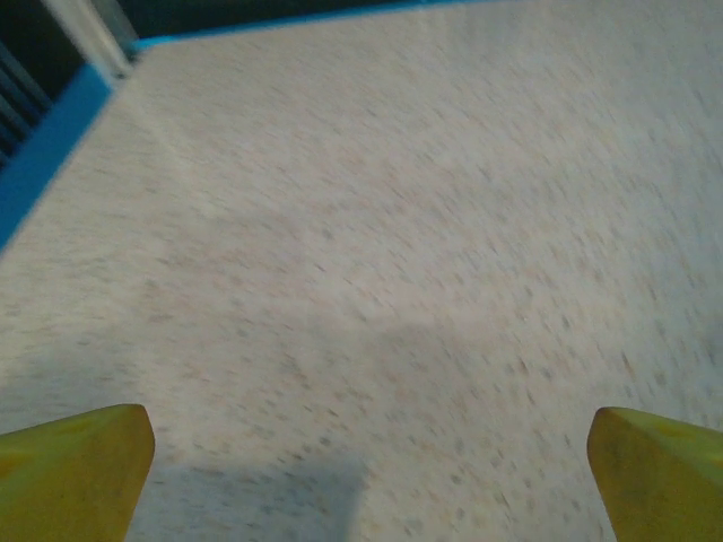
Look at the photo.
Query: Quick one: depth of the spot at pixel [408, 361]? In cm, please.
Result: 19.2cm
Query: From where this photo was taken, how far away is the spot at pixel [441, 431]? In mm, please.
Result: 173mm
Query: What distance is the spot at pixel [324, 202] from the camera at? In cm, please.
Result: 25.8cm
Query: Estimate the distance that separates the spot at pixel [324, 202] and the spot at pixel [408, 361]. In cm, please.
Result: 11.2cm
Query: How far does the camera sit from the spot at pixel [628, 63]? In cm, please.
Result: 28.1cm
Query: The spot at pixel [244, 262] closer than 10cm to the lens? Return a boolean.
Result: false
